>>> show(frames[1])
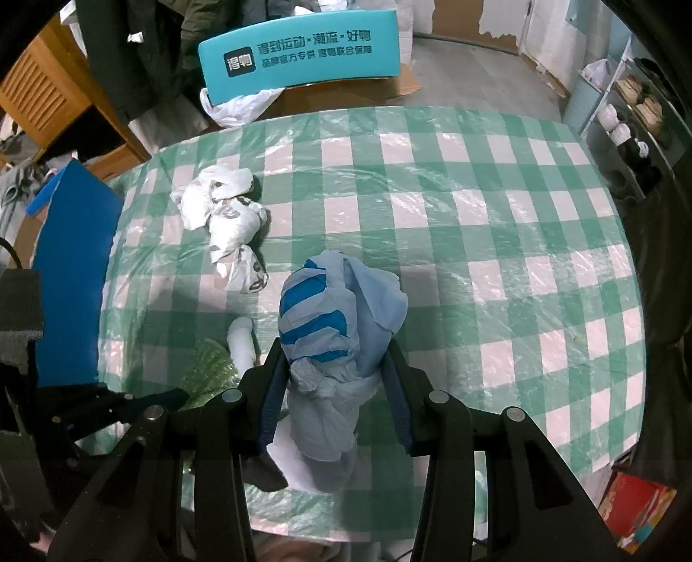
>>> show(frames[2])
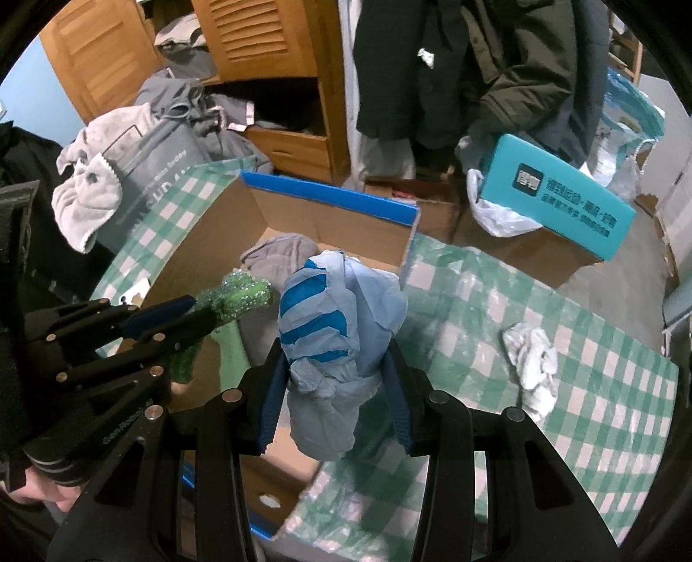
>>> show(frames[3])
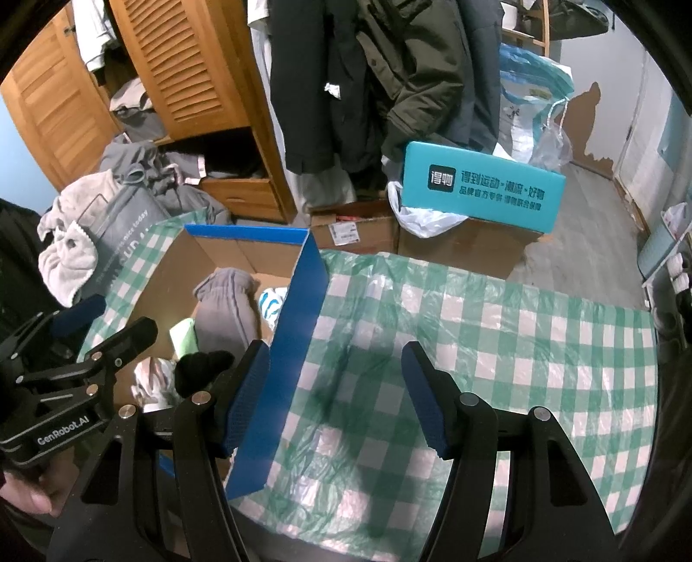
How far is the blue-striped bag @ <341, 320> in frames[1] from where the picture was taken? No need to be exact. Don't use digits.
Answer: ten centimetres
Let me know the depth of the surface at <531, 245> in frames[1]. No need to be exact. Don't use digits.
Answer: twenty centimetres
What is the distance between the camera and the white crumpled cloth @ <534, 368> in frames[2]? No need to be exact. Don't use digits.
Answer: twenty-two centimetres
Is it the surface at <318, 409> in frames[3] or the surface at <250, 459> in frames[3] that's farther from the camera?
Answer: the surface at <318, 409> in frames[3]
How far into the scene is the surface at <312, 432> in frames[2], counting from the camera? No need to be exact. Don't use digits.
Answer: ten centimetres
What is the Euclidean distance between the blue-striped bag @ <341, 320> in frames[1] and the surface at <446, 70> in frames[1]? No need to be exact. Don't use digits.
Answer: one hundred twenty-seven centimetres
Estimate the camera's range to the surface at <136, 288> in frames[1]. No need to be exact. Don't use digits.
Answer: twenty-two centimetres
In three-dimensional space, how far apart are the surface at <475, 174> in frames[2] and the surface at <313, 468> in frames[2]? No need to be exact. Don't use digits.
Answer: fifty-three centimetres
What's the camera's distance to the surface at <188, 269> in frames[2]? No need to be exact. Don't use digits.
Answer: twenty-eight centimetres
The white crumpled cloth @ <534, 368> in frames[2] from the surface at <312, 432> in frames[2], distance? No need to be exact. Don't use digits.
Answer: twenty-five centimetres
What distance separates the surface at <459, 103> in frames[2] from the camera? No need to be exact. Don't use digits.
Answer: thirty-nine centimetres
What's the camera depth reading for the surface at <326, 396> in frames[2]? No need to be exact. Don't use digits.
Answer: ten centimetres
